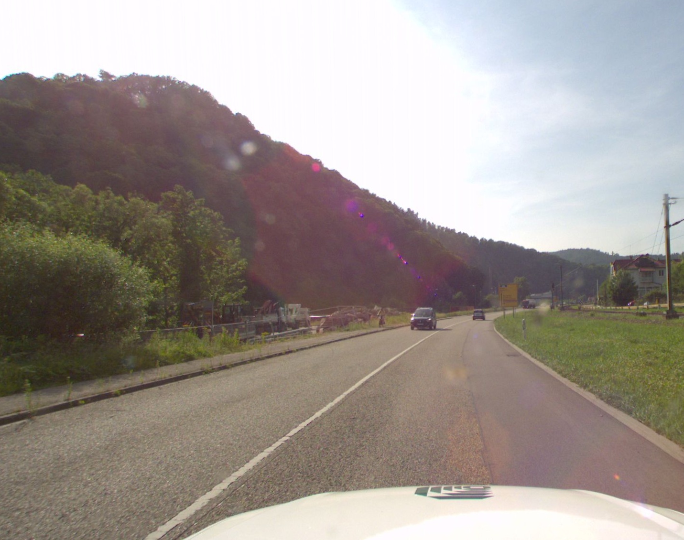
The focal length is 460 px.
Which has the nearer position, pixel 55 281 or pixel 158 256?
pixel 55 281

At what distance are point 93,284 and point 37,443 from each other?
929cm

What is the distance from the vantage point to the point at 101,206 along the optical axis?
114ft

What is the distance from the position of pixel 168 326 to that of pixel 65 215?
16808mm

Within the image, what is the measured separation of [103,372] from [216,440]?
7.08m

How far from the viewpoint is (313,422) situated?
6683 mm

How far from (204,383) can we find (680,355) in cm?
1118

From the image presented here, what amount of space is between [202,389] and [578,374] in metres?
7.70

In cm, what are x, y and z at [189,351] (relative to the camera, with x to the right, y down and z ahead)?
(-455, 260, 1591)

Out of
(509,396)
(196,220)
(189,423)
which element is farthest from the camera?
(196,220)

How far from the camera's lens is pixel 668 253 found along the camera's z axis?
80.8 feet

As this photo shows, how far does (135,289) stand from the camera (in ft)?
53.1

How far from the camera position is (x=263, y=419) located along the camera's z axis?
7070mm

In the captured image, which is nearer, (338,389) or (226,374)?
(338,389)

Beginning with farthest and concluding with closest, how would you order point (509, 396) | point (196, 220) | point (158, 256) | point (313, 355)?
point (196, 220) > point (158, 256) > point (313, 355) > point (509, 396)

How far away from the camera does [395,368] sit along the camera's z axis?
12.6m

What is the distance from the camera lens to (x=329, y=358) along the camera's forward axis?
16.0 meters

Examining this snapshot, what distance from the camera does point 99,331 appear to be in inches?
600

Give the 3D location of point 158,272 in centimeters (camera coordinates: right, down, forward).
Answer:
(-1167, 38, 3487)

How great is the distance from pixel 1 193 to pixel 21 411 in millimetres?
21910

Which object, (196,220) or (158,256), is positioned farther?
(196,220)

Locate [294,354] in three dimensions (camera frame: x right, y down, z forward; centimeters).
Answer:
(-158, 315, 1780)

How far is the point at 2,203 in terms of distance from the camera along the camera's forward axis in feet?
87.4
